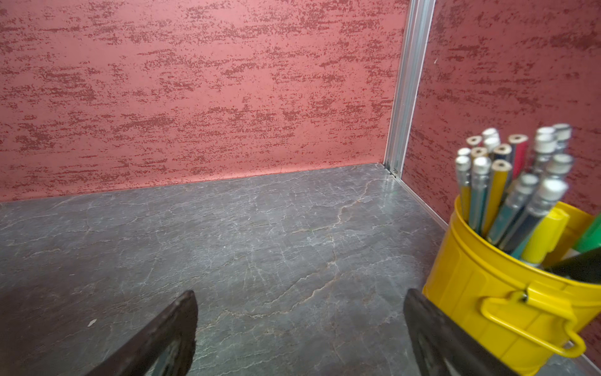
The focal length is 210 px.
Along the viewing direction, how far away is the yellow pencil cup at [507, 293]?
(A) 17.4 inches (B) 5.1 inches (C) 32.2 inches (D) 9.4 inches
(B)
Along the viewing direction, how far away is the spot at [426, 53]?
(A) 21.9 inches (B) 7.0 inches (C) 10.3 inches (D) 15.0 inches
(D)
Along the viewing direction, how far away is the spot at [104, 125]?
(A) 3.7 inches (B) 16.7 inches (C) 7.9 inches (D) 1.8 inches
(B)
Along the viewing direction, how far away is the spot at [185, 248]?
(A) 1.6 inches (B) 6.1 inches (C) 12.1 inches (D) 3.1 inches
(C)
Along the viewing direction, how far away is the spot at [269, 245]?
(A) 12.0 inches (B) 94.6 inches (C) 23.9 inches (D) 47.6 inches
(A)
